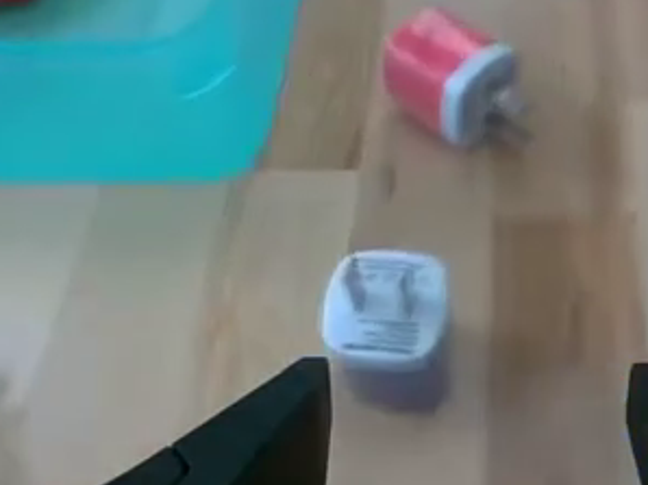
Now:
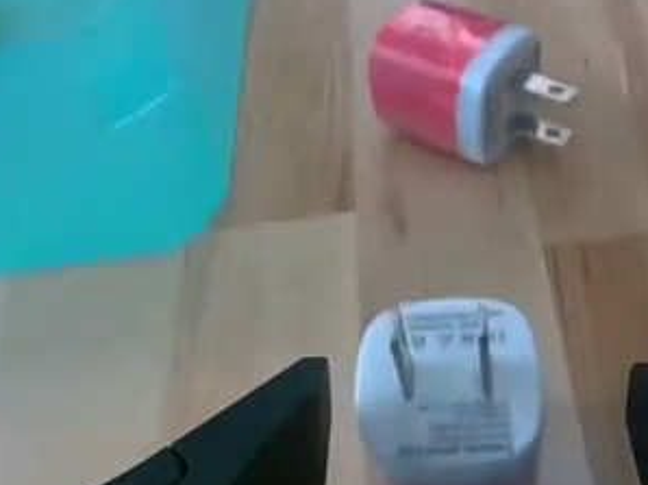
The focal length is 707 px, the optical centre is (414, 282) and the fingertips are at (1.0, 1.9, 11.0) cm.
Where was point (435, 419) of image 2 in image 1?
[368, 328]
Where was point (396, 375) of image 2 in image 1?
[349, 296]
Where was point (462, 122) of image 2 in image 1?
[444, 115]
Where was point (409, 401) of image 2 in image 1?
[358, 314]
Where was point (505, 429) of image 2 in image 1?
[412, 340]
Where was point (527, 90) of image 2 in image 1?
[500, 96]
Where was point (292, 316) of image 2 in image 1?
[298, 244]
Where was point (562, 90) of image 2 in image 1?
[513, 106]
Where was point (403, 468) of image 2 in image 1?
[344, 357]
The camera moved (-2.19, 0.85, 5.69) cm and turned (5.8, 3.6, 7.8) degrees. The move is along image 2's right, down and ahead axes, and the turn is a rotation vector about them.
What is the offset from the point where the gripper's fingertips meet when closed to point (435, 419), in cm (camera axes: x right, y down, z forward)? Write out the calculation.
Same point in image 1: (368, 328)
Lens distortion: small
Corrected for the turn = (368, 328) rotated by (-5.8, -3.6, -7.8) degrees = (334, 410)
Shift in x = 334 - 435 = -101 px
Pixels from centre = 334 - 414 = -80 px
Depth = (focal length * move right - pixels from centre * move ahead) / shift = (707 * (-2.19) - (-80) * 5.69) / (-101) = (-1548.33 - (-455.2)) / (-101) = -1093.13 / (-101) = 10.8 cm
Right of the camera = (x - centre x) * depth / focal length = (435 - 414) * 10.8 / 707 = 0.3 cm
Down from the camera = (y - centre y) * depth / focal length = (419 - 282) * 10.8 / 707 = 2.1 cm
From the fingertips = (right, down, depth) - fingertips = (0.3, 2.1, 10.8) - (1.0, 1.9, 11.0) = (-0.7, 0.2, -0.2) cm
If I closed now, would that point be between the fingertips? yes
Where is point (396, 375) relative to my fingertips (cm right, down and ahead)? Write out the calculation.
Same point in image 1: (349, 296)
Lens distortion: small
Corrected for the turn = (349, 296) rotated by (-5.8, -3.6, -7.8) degrees = (311, 380)
Shift in x = 311 - 396 = -85 px
Pixels from centre = 311 - 414 = -103 px
Depth = (focal length * move right - pixels from centre * move ahead) / shift = (707 * (-2.19) - (-103) * 5.69) / (-85) = (-1548.33 - (-586.07)) / (-85) = -962.26 / (-85) = 11.3 cm
Right of the camera = (x - centre x) * depth / focal length = (396 - 414) * 11.3 / 707 = -0.3 cm
Down from the camera = (y - centre y) * depth / focal length = (375 - 282) * 11.3 / 707 = 1.5 cm
From the fingertips = (right, down, depth) - fingertips = (-0.3, 1.5, 11.3) - (1.0, 1.9, 11.0) = (-1.3, -0.4, 0.3) cm
If I closed now, would that point be between the fingertips? yes
